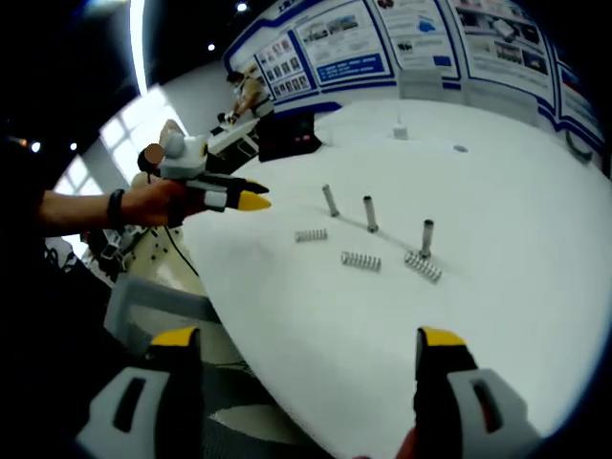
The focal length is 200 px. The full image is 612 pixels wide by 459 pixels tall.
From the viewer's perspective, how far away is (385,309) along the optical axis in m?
0.200

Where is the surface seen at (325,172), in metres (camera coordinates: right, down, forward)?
(0.038, -0.151, 0.452)

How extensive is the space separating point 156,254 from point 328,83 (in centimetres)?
339.4

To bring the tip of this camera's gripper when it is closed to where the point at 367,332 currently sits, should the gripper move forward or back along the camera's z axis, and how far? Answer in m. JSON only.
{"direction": "forward", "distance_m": 0.065}

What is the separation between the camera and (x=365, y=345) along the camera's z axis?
180 mm

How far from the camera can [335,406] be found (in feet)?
0.470

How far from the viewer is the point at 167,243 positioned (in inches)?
92.38

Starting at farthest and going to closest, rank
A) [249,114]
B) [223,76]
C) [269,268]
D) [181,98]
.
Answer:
[223,76]
[181,98]
[249,114]
[269,268]

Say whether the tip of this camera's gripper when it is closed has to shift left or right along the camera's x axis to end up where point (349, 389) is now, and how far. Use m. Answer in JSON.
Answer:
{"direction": "right", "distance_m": 0.036}

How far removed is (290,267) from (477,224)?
29.2 cm

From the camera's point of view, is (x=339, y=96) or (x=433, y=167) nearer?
(x=433, y=167)

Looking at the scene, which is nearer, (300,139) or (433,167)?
(433,167)

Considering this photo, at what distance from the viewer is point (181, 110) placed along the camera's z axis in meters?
2.952

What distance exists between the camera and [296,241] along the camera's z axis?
0.323 meters

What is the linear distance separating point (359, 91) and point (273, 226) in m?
2.482

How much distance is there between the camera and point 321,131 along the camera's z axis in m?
0.703

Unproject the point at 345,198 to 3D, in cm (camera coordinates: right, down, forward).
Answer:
(6.7, -7.1, 35.9)

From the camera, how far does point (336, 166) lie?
456 millimetres

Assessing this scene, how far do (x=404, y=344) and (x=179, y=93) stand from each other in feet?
16.228

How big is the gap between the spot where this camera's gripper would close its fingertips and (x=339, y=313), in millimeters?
100

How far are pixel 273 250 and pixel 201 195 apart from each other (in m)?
0.146

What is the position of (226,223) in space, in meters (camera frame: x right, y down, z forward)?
(-0.200, -0.034, 0.454)

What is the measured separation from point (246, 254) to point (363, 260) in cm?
20.7

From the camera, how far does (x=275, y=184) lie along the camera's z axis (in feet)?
1.643

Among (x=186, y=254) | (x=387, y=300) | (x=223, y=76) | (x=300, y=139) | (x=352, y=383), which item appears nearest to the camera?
(x=352, y=383)

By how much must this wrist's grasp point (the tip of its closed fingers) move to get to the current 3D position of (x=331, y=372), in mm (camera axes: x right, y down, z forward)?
(19, 77, 46)

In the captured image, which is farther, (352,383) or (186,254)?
(186,254)
